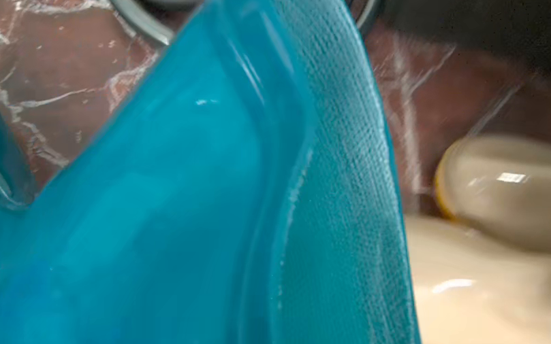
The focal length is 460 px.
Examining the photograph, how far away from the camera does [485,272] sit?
0.275 meters

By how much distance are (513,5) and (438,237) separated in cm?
16.4

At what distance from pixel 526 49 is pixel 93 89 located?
34.1cm

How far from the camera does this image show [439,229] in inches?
12.01

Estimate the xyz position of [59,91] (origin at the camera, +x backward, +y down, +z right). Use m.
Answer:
(-0.359, -0.052, -0.158)

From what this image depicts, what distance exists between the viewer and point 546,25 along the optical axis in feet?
1.132

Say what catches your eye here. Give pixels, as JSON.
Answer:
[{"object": "teal boot", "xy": [149, 263]}]

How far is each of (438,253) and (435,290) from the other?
22 millimetres

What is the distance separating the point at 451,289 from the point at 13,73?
0.341m

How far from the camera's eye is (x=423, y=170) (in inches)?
14.39

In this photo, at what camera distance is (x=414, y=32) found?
392mm

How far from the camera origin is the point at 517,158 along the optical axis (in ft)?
1.053

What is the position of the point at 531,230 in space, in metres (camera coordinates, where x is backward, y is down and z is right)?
(-0.309, 0.039, 0.179)

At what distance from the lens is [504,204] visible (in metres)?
0.315

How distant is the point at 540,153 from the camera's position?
13.20 inches
